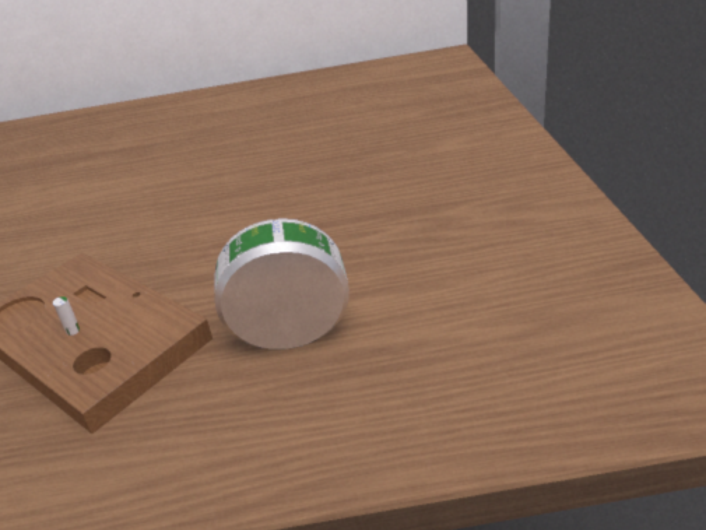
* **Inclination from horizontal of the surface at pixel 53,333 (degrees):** 0
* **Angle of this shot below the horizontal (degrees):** 36
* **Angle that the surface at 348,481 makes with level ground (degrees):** 0
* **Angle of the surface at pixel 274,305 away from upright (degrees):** 0
